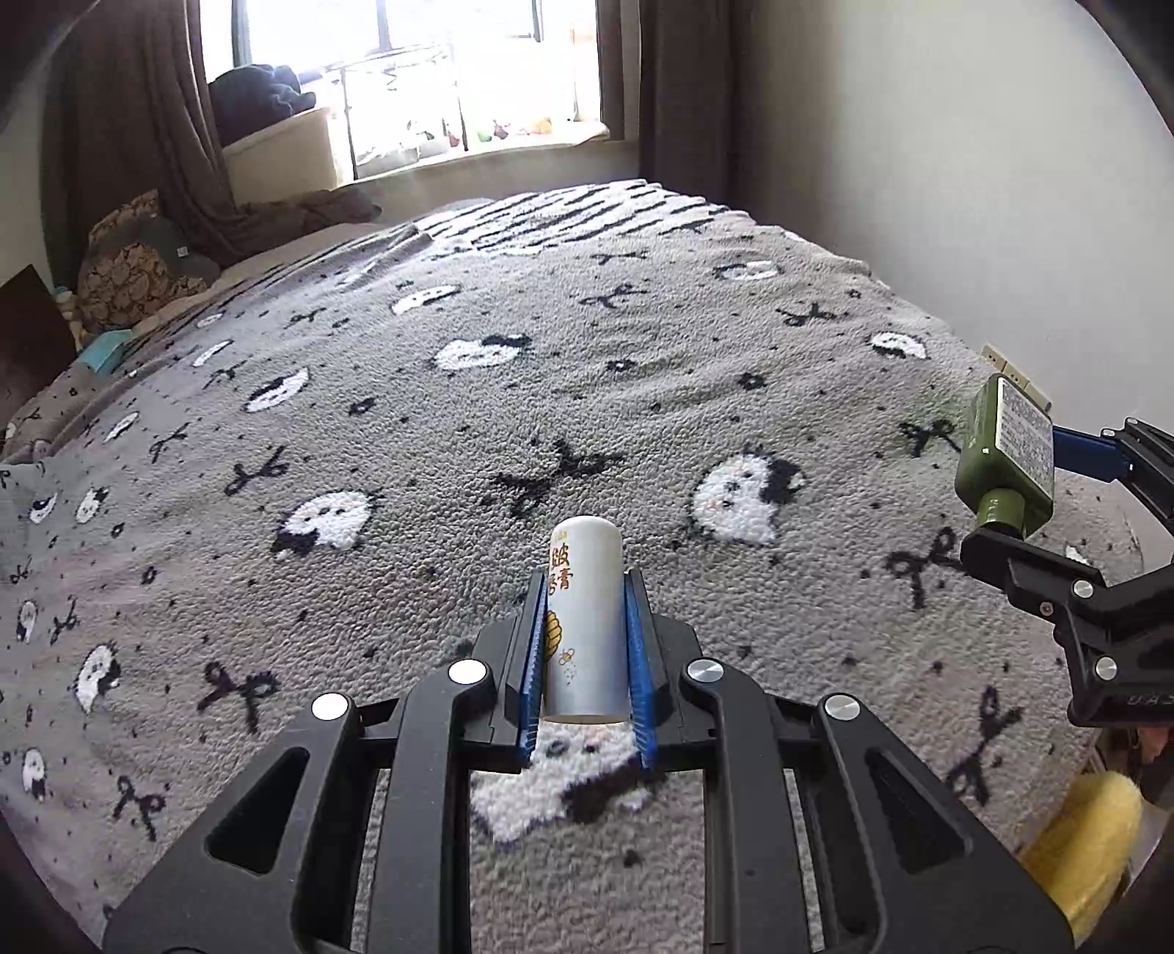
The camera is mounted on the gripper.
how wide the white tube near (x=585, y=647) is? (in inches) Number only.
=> 0.7
